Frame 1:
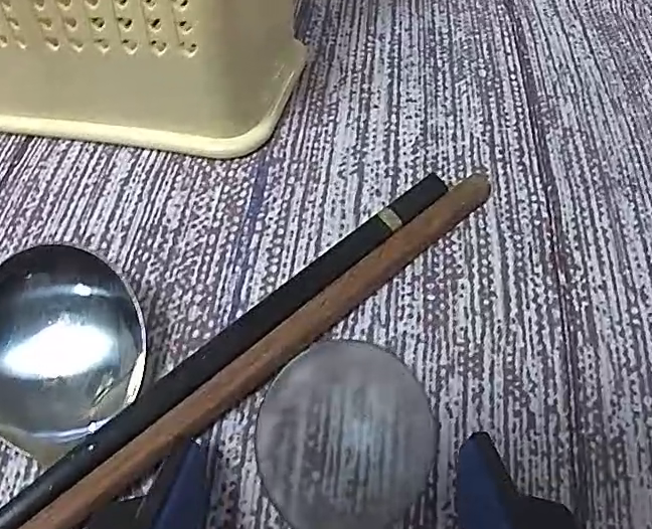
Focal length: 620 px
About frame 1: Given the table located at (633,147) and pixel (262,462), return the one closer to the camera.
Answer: pixel (262,462)
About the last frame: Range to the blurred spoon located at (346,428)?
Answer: about 0.128 metres
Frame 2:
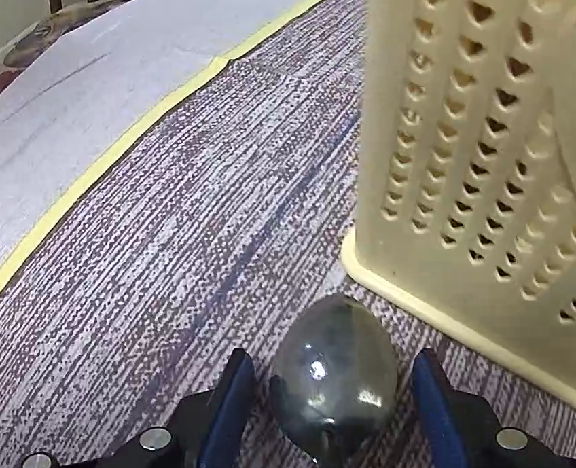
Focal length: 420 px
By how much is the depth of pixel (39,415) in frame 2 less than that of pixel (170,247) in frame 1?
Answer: 0.043 metres
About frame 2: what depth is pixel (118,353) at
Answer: about 0.129 metres
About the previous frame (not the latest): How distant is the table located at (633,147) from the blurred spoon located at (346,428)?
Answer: about 0.130 metres
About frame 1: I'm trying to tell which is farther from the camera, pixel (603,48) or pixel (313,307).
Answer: pixel (603,48)
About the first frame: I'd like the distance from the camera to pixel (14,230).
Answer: about 0.163 metres
